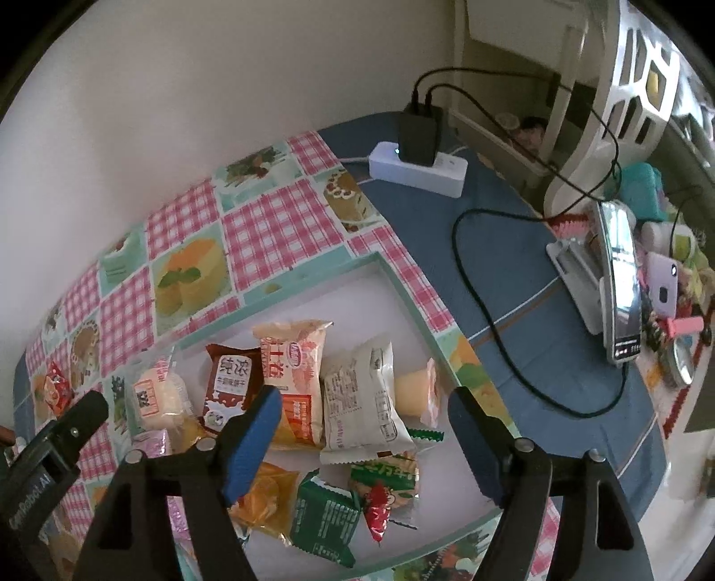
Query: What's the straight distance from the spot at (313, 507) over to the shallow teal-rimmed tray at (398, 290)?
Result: approx. 17.3 cm
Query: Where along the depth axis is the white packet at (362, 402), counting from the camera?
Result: approx. 17.0 cm
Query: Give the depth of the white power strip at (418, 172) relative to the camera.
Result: approx. 27.7 cm
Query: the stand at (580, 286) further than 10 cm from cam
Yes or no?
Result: yes
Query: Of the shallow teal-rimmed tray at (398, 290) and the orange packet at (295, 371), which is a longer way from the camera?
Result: the shallow teal-rimmed tray
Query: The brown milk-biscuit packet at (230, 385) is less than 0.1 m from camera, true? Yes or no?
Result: no
